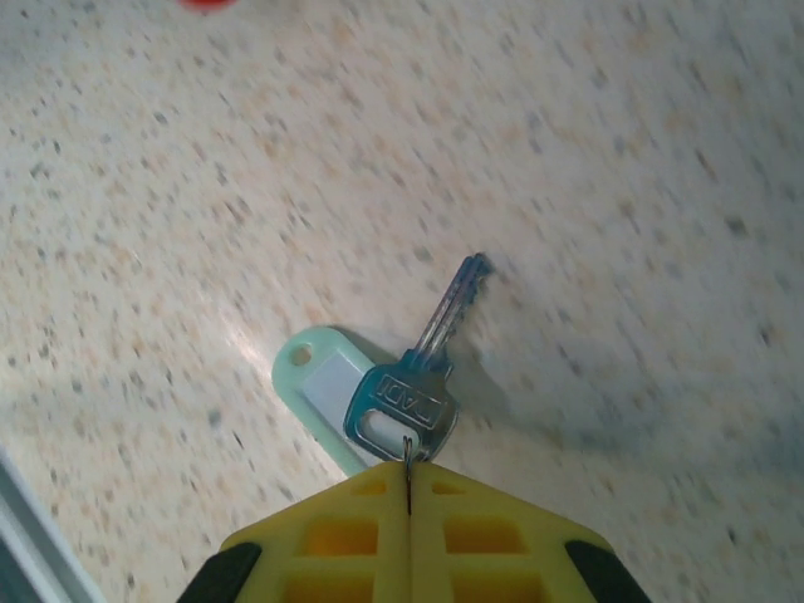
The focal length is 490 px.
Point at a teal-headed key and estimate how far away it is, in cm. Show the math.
Pixel: (400, 398)
Opposite edges: (376, 455), (490, 265)
Apparent span = √((490 − 376)² + (455 − 265)²) = 222 px
Actual span ≈ 5.2 cm
Depth = focal length × actual span ÷ apparent span = 490 × 5.2 ÷ 222 = 11.5 cm
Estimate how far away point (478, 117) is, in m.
0.122
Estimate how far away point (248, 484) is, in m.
0.131
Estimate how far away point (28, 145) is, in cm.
15.6
